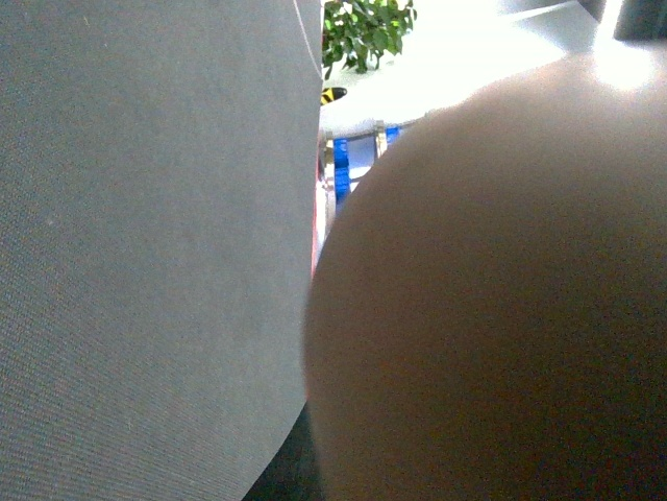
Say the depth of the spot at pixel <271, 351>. About 50.5 centimetres
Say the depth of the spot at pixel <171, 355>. About 30.5 centimetres
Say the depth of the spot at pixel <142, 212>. About 30.0 centimetres
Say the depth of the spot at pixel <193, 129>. About 40.1 centimetres
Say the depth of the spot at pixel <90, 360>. About 23.0 centimetres
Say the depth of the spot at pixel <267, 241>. About 55.8 centimetres
